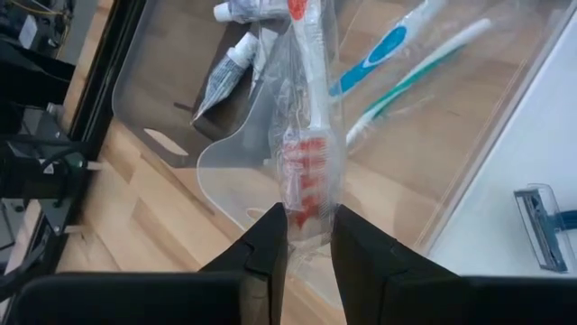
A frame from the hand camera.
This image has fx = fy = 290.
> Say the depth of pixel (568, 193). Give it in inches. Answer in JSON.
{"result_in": 5.8}
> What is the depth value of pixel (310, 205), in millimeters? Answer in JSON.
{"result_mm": 98}
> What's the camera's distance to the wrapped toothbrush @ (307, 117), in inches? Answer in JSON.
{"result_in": 3.8}
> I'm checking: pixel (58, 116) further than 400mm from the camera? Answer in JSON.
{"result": true}
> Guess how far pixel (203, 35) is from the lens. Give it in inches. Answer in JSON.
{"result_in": 12.7}
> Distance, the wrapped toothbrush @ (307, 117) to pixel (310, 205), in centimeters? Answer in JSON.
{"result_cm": 2.9}
